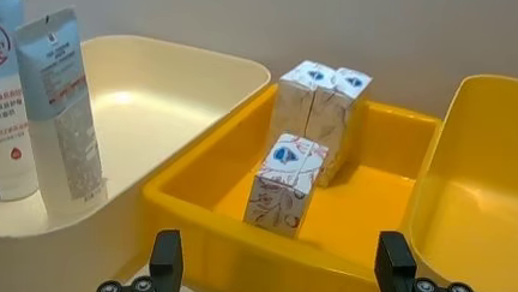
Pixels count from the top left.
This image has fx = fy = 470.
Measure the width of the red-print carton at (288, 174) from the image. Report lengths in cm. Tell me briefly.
Measured across, the red-print carton at (288, 174) comes to 3.4 centimetres.
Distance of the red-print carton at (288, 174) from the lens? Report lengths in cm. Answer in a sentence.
Along the camera's viewing axis, the red-print carton at (288, 174) is 29.1 centimetres out.
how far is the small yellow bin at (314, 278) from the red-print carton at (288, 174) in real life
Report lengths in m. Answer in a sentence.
The direct distance between the red-print carton at (288, 174) and the small yellow bin at (314, 278) works out to 0.064 metres.
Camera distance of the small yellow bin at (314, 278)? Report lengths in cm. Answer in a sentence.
From the lens, the small yellow bin at (314, 278) is about 28.2 centimetres away.
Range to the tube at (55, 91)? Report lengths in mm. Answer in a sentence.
Looking through the camera, the tube at (55, 91) is about 322 millimetres away.
